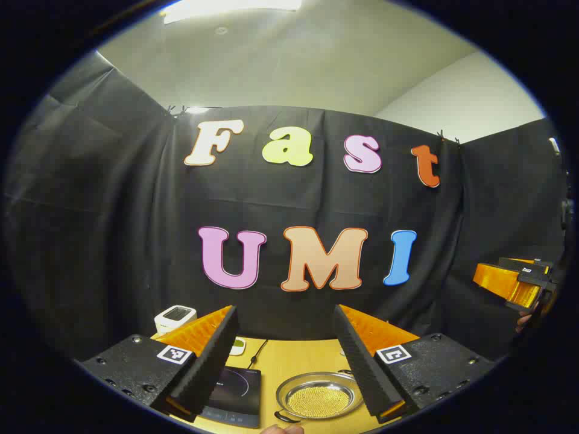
Q1. What depth does the camera see the wooden table at pixel (292, 361) at in cm? Just the number.
A1. 58.4

Q2. distance from the wooden table at pixel (292, 361) to the spot at (203, 144) in cm? Just the number.
A2. 123.7

Q3. I'd like the distance from the camera to the screen at pixel (175, 316). Answer in cm. Just the number.
A3. 60.6

Q4. Distance of the spot at (169, 345) from the lens in cm? Just the number.
A4. 6.5

Q5. how far between the spot at (319, 169) and the screen at pixel (175, 316)
Answer in cm. Just the number.
A5. 96.8

